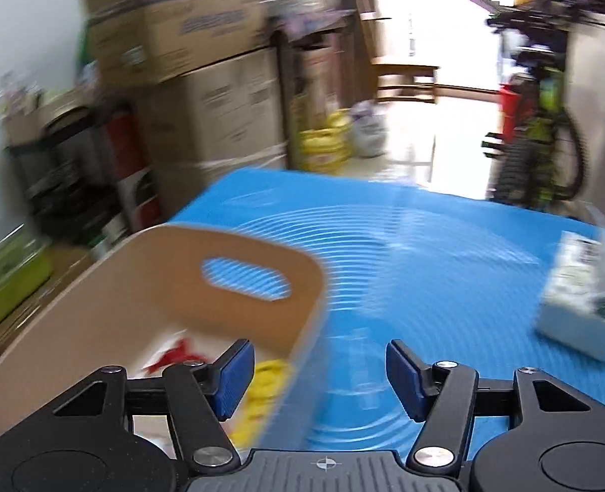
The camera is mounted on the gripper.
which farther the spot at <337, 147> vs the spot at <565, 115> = spot at <337, 147>
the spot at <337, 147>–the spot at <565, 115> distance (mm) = 909
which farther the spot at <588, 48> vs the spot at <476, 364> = spot at <588, 48>
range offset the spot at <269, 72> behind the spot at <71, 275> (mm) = 227
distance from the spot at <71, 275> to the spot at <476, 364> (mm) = 992
